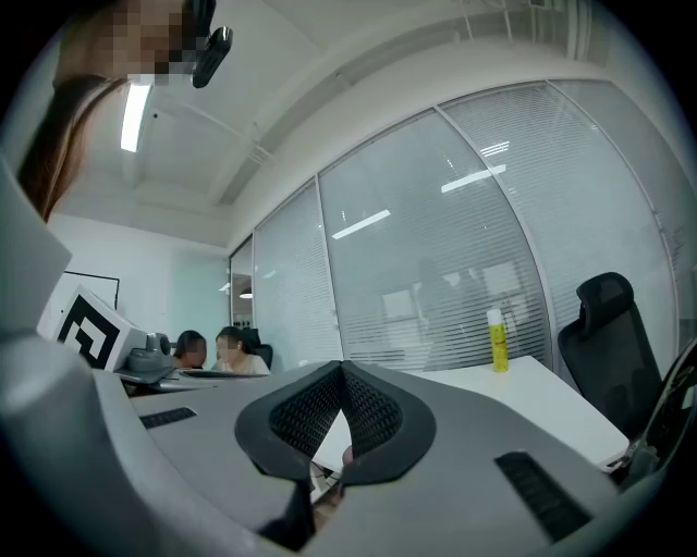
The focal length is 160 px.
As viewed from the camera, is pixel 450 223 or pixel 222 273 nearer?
pixel 450 223

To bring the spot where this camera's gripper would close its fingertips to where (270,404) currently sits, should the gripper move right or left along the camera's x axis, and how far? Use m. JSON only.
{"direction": "left", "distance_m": 0.023}

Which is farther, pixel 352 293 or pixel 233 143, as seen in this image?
pixel 233 143

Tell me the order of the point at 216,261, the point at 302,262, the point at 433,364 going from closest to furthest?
the point at 433,364 < the point at 302,262 < the point at 216,261

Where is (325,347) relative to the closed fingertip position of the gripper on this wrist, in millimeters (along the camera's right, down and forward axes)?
(-136, 398, 910)

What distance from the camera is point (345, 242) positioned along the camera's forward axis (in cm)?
101.7

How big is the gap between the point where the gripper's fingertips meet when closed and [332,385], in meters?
0.02

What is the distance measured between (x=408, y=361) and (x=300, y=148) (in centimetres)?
215.9

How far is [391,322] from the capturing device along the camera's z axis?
2.633 ft

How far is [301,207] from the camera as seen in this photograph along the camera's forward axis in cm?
134.0

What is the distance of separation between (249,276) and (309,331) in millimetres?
1242

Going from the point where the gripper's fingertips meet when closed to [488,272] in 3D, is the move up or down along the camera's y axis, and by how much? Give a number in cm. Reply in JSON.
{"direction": "up", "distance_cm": 7.7}

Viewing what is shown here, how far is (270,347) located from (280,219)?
3.908ft

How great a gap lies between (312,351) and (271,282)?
0.75 metres

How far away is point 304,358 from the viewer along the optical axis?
111.1 centimetres

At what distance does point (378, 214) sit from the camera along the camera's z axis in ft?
2.98

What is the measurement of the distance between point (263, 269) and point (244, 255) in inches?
29.88

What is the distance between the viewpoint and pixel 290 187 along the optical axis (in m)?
1.47

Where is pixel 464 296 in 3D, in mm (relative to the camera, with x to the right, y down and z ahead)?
(507, 79, 622)

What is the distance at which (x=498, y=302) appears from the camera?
1.762 ft

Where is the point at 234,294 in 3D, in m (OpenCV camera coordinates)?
(-1.622, 0.232, 2.105)

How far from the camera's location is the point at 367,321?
2.885ft

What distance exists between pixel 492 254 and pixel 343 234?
0.82m

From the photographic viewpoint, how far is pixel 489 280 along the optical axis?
1.860 ft

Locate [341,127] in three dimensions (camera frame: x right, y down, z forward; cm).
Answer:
(-5.2, -137.4, 119.2)

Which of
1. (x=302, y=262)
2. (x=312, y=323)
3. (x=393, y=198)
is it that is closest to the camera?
(x=393, y=198)

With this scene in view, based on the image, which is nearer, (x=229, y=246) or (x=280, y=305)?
(x=280, y=305)
